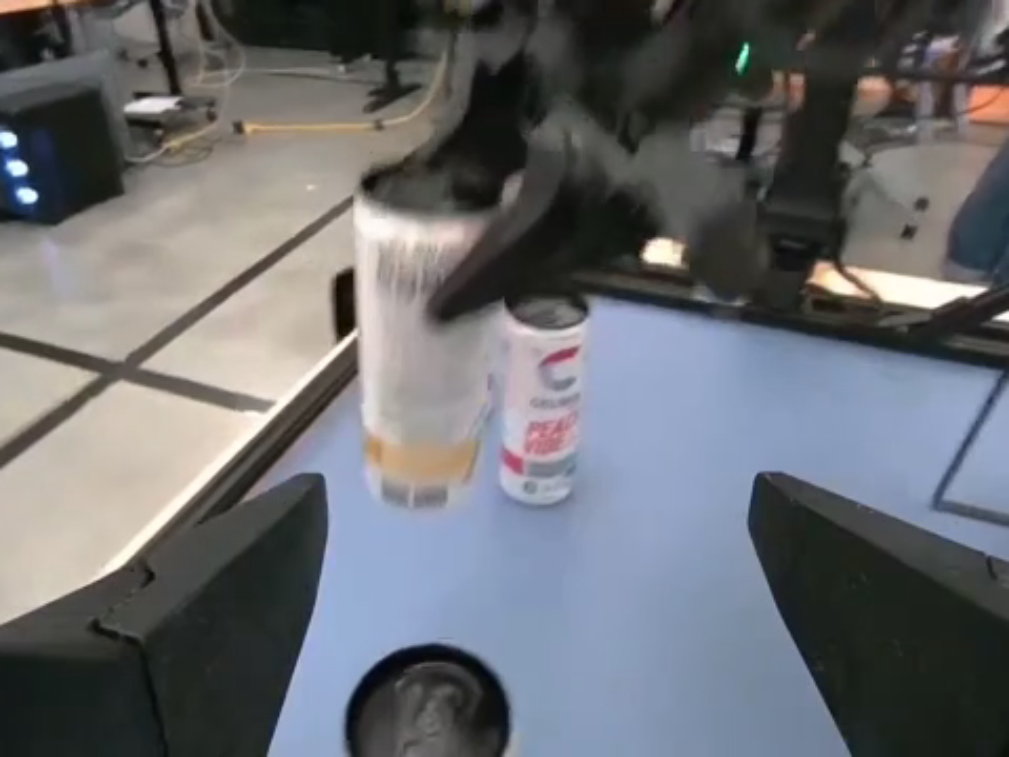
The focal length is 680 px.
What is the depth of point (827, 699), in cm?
8.8
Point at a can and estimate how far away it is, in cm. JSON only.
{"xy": [547, 318], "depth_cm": 46.1}
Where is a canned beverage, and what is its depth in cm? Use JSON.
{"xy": [459, 726], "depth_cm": 24.9}
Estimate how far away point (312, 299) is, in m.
2.382
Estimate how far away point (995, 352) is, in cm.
72.2
